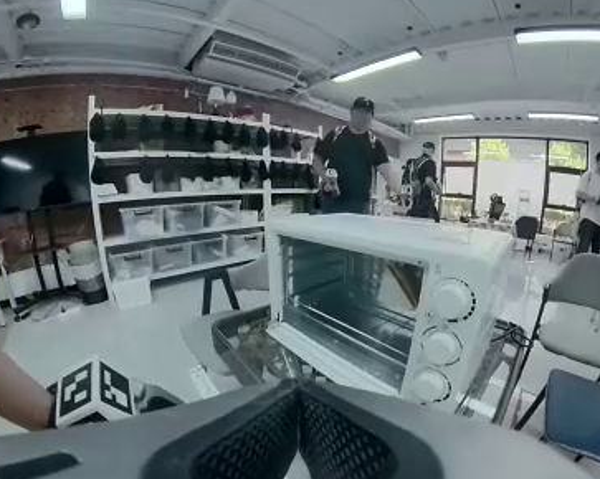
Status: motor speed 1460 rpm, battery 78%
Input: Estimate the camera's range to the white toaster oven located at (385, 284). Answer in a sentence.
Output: As far as I can tell, the white toaster oven located at (385, 284) is 53.0 cm from the camera.
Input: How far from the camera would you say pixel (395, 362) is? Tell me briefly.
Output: Along the camera's viewing axis, pixel (395, 362) is 40.0 cm out.
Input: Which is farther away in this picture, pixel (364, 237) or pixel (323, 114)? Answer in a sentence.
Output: Of pixel (364, 237) and pixel (323, 114), the camera is farther from pixel (323, 114).
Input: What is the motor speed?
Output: The motor speed is 1460 rpm.
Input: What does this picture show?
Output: A gripper's view of a white toaster oven in a bright room with shelves, chairs and a few people.
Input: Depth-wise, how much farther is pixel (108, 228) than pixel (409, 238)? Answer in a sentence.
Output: Compared with pixel (409, 238), pixel (108, 228) is farther from the lens by 213.4 cm.
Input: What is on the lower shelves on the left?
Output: Clear plastic bins are on the lower shelves.
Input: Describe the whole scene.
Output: A white toaster oven with three round knobs stands in front of the gripper in a bright room with a pale floor. Behind it are white shelves holding clear bins and rows of dark items, beside a brick wall with a dark screen. A few people are standing further back, and there are chairs on the right near large windows.
